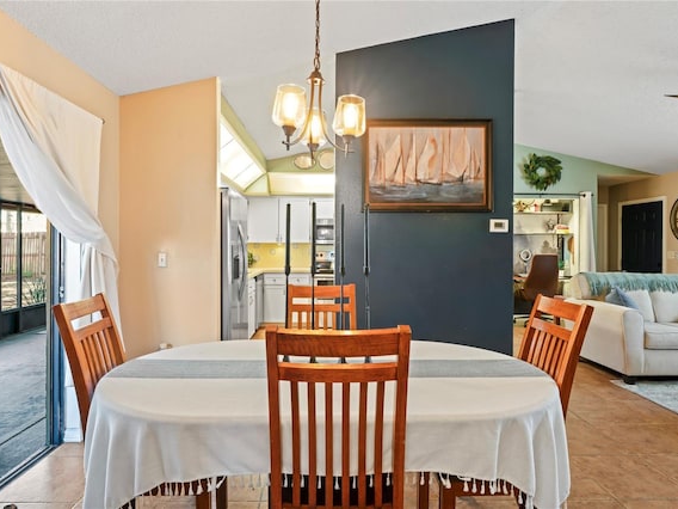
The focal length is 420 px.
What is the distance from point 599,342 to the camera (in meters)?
4.13

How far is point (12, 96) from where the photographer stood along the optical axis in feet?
6.40

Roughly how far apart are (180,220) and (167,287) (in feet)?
1.64

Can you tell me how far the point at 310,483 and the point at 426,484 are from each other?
540 millimetres

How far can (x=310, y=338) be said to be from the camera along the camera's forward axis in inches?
41.9

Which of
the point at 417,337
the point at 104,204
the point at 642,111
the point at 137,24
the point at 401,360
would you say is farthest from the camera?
the point at 642,111

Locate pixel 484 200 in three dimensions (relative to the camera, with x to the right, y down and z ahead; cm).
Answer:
(113, -42, 333)

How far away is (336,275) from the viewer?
11.4 feet

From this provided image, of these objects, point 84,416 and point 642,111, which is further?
point 642,111

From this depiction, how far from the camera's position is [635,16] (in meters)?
3.23

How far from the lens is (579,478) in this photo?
2265mm

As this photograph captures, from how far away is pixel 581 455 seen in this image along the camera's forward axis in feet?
8.24

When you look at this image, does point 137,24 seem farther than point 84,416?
Yes

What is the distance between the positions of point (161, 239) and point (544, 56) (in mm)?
3853

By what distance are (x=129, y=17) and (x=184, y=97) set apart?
2.96ft

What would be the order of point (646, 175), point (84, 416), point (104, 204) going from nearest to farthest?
point (84, 416)
point (104, 204)
point (646, 175)

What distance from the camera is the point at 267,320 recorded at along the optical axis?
6.02 metres

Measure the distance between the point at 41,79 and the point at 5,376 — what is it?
3.01m

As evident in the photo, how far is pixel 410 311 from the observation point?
11.1ft

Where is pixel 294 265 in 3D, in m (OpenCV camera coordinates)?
(-0.71, 0.18, 6.66)

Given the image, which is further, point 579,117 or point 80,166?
point 579,117

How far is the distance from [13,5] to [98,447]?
1.98 m

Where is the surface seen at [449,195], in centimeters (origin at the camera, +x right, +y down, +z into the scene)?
(86, -46, 333)
